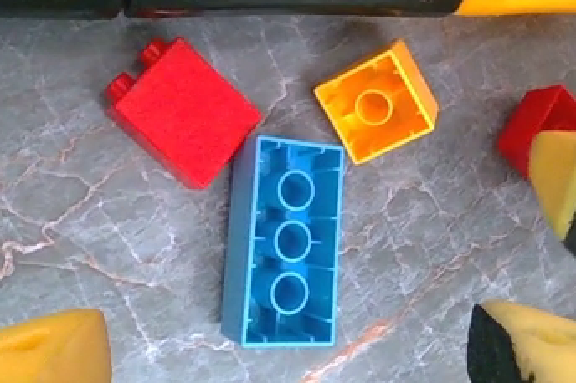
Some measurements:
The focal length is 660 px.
How far in front of the tool tip does the upturned blue brick at [285, 240] sit along the gripper's axis, ignoring sideways offset? I need it in cm. Just the number.
Answer:
10.3
whats the distance to the red brick at [185, 109] from the gripper fingers
I need it in cm. Just the number.
Answer:
12.1
Gripper aimed at the upturned blue brick at [285, 240], within 4.4 cm? Reply YES or NO.
Answer:
NO.
